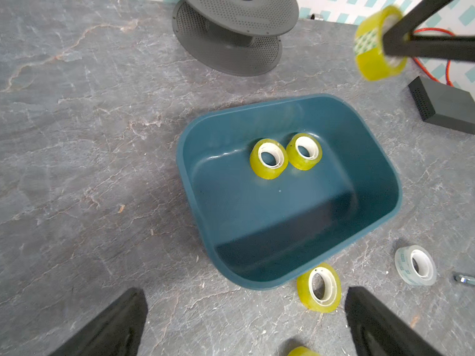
### In image coordinates where x increases rightward, what sign, positive or negative, does the horizontal displacement from the tape roll located at (422,277) to the grey spool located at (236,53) have?
Negative

### From the camera's view, would pushing the grey spool on its left side make it slide toward the tape roll located at (422,277)?
Yes

### Would the grey spool have a bigger row number than the tape roll located at (422,277) in an image array where row 0 is the top?
No

